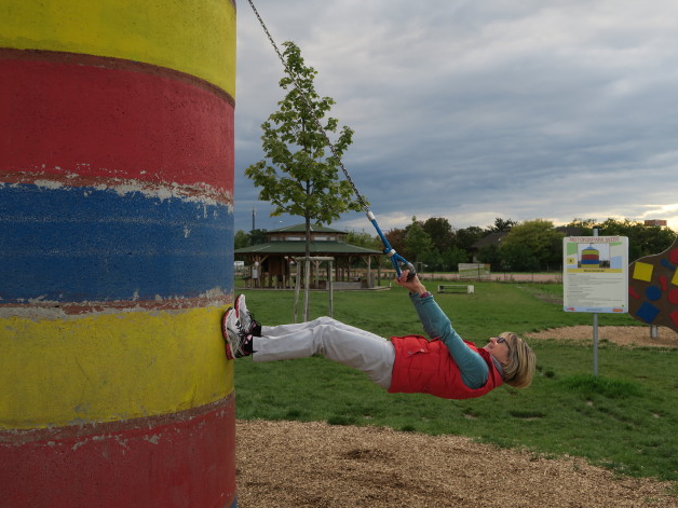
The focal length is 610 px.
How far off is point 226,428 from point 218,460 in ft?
0.71

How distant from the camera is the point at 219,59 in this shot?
13.2ft

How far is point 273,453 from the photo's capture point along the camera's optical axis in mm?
6701

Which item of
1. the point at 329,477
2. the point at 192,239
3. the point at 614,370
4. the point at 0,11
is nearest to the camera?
the point at 0,11

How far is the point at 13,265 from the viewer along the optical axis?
320cm

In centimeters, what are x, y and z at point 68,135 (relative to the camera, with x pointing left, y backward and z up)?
(143, -325, 63)

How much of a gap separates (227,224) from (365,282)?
33.8 metres

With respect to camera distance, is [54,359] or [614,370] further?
[614,370]

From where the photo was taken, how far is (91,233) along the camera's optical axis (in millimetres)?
3315

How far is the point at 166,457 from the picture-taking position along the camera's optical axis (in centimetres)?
359

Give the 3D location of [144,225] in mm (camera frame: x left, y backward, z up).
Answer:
(1111, -3492, 160)

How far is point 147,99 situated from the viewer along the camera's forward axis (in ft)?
11.4

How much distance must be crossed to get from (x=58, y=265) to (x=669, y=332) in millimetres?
17407

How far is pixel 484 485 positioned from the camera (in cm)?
585

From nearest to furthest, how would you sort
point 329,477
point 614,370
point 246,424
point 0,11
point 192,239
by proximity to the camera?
point 0,11
point 192,239
point 329,477
point 246,424
point 614,370

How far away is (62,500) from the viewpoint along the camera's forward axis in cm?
325

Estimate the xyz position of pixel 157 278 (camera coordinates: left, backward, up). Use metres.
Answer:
(1.05, -3.54, -0.14)

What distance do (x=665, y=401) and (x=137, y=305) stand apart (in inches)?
332

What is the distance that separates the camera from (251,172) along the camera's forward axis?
44.5 feet

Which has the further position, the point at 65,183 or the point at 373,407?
the point at 373,407

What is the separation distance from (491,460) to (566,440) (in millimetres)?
1344

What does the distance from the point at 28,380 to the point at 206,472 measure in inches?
49.6

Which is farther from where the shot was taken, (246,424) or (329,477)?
(246,424)
